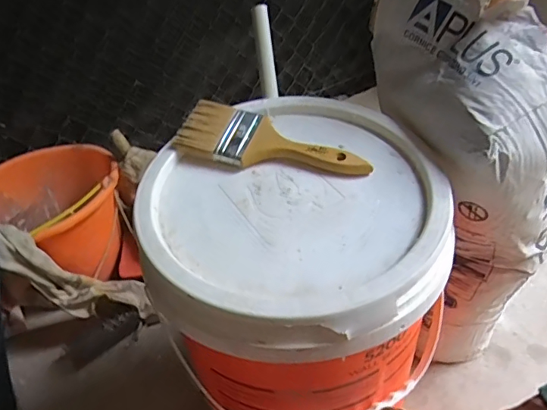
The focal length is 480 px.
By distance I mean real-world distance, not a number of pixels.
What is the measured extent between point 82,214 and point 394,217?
553 millimetres

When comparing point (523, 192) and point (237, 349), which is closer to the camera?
point (237, 349)

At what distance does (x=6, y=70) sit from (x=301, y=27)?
76.5 cm

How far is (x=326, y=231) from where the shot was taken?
448 millimetres

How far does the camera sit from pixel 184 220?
467mm

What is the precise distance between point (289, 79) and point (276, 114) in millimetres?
900

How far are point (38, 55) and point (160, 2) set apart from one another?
0.966ft

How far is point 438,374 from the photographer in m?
0.739

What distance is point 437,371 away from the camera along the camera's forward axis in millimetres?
743

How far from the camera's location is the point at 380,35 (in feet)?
1.810

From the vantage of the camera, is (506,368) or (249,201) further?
(506,368)

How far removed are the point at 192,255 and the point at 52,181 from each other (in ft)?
2.188

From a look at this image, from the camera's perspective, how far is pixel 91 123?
1.162m

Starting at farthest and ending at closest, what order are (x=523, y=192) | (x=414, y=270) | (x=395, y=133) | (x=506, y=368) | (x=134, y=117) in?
1. (x=134, y=117)
2. (x=506, y=368)
3. (x=395, y=133)
4. (x=523, y=192)
5. (x=414, y=270)

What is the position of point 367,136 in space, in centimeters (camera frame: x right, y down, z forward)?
(10.4, -7.6, 53.6)

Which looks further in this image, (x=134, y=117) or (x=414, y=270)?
(x=134, y=117)

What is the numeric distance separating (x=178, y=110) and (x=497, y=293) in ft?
2.999

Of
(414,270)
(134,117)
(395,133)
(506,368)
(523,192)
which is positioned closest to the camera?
(414,270)

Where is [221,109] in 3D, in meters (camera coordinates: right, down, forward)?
(-0.059, -0.107, 0.542)

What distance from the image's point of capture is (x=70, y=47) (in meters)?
1.053

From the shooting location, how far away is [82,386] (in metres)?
0.774

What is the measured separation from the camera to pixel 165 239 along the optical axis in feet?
1.473

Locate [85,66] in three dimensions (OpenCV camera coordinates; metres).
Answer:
(-0.428, -0.317, 1.091)
